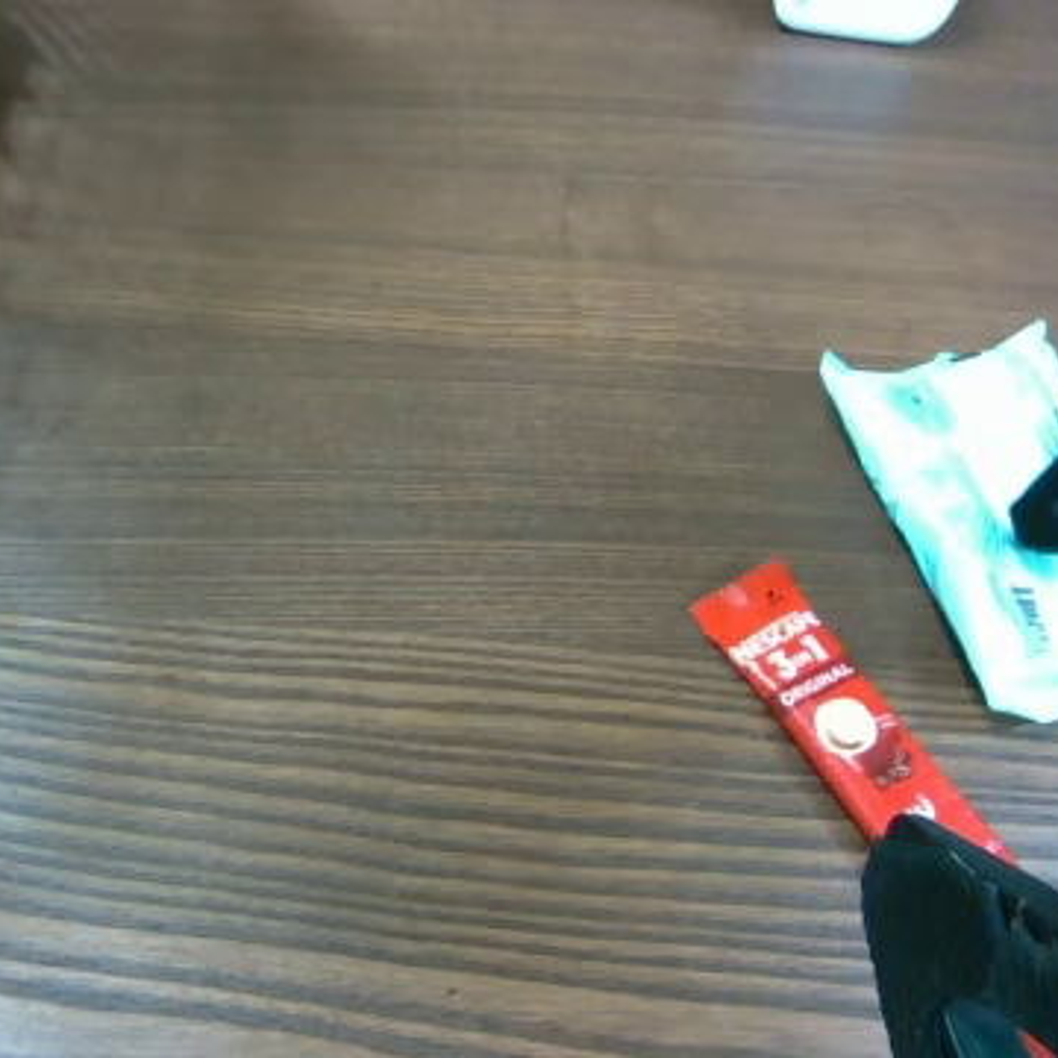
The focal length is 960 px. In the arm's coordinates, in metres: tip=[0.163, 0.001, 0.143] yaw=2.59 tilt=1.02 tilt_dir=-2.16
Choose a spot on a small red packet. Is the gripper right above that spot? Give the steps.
Small red packet: at (868, 753)
Going straight down, the gripper lands at: (347, 1021)
Gap right in the image ≈ 0.143 m
Gap up in the image ≈ 0.067 m
Image right, in the arm's axes = (cos(yaw), sin(yaw)) = (cos(2.59), sin(2.59)) = (-0.852, 0.524)
Image up, in the arm's axes = (-sin(yaw), cos(yaw)) = (-0.524, -0.852)
Move = gap right * image right + gap up * image up = 0.143 * (-0.852, 0.524) + 0.067 * (-0.524, -0.852) = (-0.157, 0.018) m
New position = tip + move = (0.163, 0.001) + (-0.157, 0.018) = (0.006, 0.019) m
Length of the move = sqrt((-0.157)^2 + 0.018^2) = 0.158 m
Lined up (within 0.02 m)? 0.158 >= 0.02, so no
